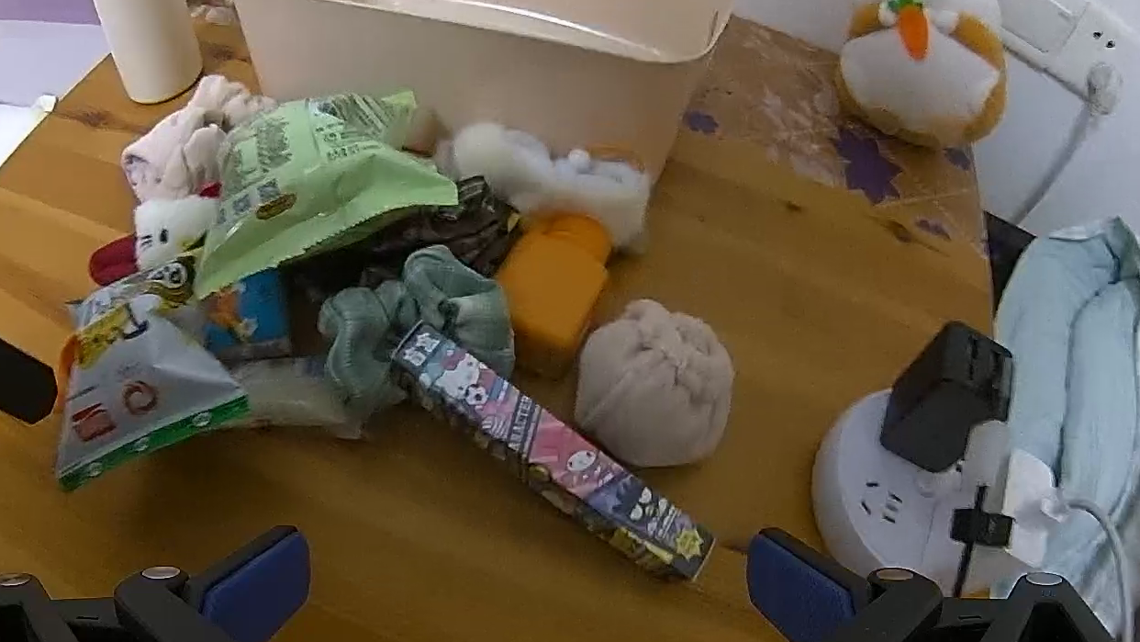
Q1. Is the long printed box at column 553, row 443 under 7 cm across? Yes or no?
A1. Yes.

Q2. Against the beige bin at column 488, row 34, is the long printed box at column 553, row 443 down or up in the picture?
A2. down

